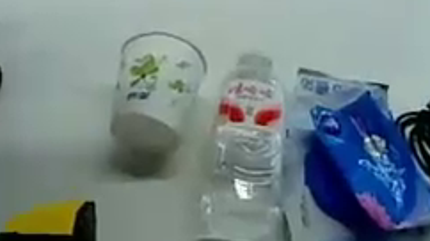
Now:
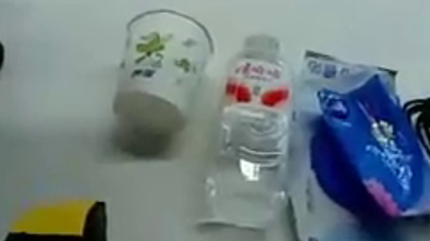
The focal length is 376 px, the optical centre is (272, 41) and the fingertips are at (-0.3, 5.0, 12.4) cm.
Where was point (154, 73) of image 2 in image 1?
[149, 95]
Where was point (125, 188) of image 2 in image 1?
[122, 207]
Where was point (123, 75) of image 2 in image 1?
[119, 97]
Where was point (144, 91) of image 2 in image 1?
[140, 112]
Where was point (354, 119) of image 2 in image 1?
[347, 135]
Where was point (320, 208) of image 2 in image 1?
[315, 222]
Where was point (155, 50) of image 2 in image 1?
[149, 72]
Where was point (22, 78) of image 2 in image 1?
[20, 99]
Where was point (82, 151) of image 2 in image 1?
[80, 172]
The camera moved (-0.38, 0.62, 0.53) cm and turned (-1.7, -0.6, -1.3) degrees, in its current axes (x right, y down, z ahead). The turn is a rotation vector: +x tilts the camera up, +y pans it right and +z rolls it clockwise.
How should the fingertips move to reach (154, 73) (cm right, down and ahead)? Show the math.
Same point in image 1: (149, 95)
Lens distortion: small
Without the rotation = (149, 95) rotated by (1.7, 0.6, 1.3) degrees = (153, 81)
Parallax in y = 81 - 73 = 8 px, too small to triangulate
Depth ≈ 24.2 cm
Right of the camera ≈ -7.9 cm
Down from the camera ≈ 2.1 cm
Offset = (right, down, depth) - fingertips = (-7.9, 2.1, 24.2) - (-0.3, 5.0, 12.4) = (-7.6, -2.9, 11.8) cm
Would closing now pinch that exact spot? no
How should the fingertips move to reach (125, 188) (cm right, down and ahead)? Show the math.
Same point in image 1: (122, 207)
Lens distortion: too large to triangulate
Depth ≈ 22.5 cm
Right of the camera ≈ -9.9 cm
Down from the camera ≈ 9.9 cm
Offset = (right, down, depth) - fingertips = (-9.9, 9.9, 22.5) - (-0.3, 5.0, 12.4) = (-9.6, 4.9, 10.1) cm
Would closing now pinch that exact spot? no
